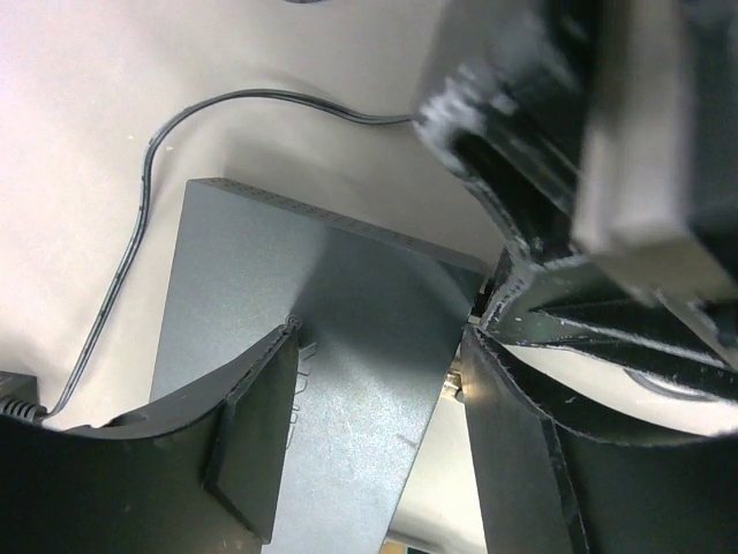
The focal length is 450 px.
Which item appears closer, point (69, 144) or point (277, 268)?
point (277, 268)

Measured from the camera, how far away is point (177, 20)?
0.505ft

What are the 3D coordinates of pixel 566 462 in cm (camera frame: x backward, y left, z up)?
(-6.2, -2.6, -2.5)

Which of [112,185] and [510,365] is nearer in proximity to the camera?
[510,365]

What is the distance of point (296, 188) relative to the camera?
164 mm

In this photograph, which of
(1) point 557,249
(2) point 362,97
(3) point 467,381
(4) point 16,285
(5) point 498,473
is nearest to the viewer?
(1) point 557,249

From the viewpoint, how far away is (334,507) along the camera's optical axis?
0.529 ft

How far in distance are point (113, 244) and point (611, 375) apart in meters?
0.198

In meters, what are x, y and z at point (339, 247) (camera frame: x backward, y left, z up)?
(-0.140, 0.011, 0.009)

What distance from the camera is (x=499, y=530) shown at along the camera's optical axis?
0.097 m

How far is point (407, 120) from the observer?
0.499 ft

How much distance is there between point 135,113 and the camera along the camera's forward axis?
0.539 feet

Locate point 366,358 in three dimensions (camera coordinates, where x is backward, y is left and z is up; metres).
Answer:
(-0.146, 0.003, -0.026)

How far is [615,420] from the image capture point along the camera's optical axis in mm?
72

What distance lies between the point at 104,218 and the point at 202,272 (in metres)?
0.061

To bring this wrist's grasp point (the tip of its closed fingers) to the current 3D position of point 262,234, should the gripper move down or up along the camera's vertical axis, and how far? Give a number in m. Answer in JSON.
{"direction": "up", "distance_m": 0.033}

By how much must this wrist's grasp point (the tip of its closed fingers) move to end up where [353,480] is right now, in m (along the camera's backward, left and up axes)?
(-0.008, 0.008, -0.052)

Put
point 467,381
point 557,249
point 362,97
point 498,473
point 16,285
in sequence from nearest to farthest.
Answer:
point 557,249, point 498,473, point 467,381, point 362,97, point 16,285

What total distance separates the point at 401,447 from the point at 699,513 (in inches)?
4.64

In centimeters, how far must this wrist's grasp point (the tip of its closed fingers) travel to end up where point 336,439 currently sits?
4.0

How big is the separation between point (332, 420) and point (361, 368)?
0.022 meters

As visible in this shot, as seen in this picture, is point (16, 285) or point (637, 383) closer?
point (637, 383)

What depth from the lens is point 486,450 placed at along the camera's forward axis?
109 millimetres

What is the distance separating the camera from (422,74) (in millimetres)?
148

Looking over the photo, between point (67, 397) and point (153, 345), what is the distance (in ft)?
0.176

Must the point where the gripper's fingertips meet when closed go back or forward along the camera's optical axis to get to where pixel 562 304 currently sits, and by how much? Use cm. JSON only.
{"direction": "back", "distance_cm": 4.1}

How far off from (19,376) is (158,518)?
18.8cm
